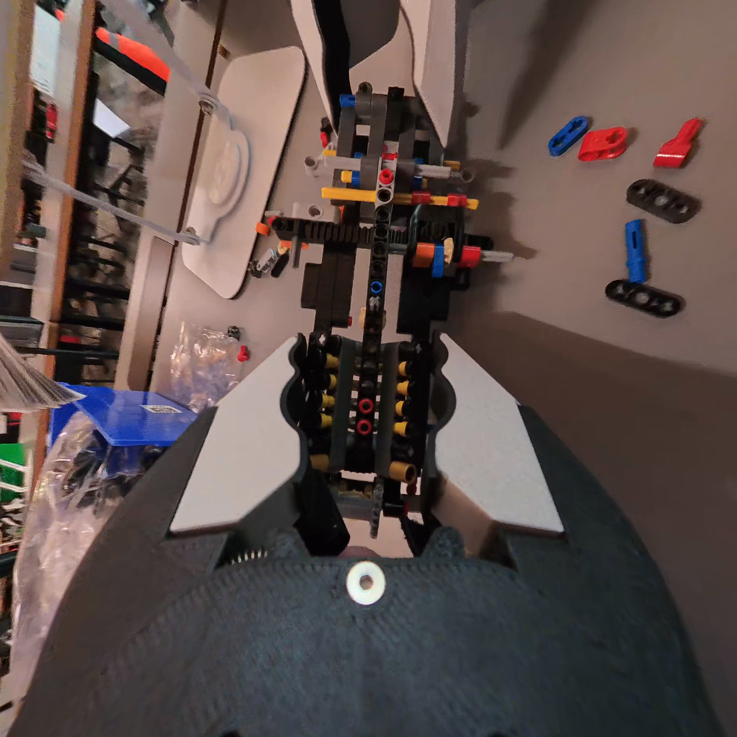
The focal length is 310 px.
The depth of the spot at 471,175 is 15.6 cm.
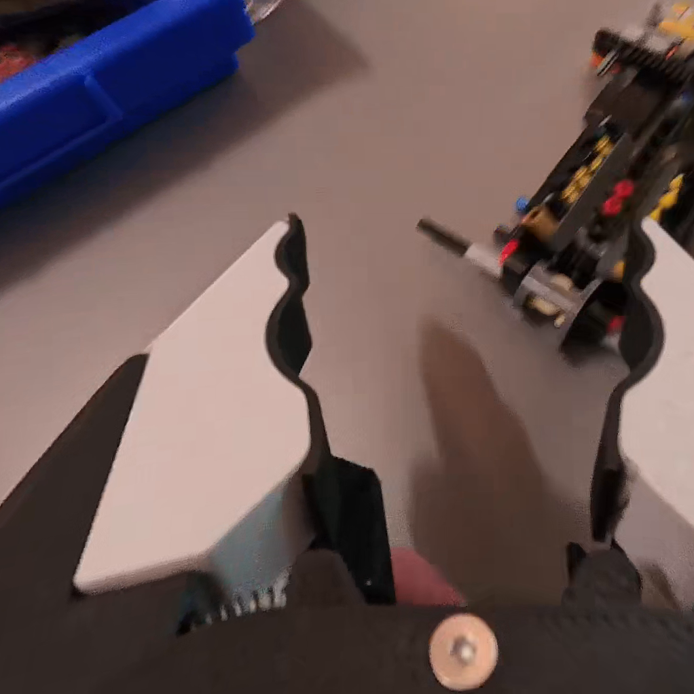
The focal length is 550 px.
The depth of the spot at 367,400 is 19.8 cm.
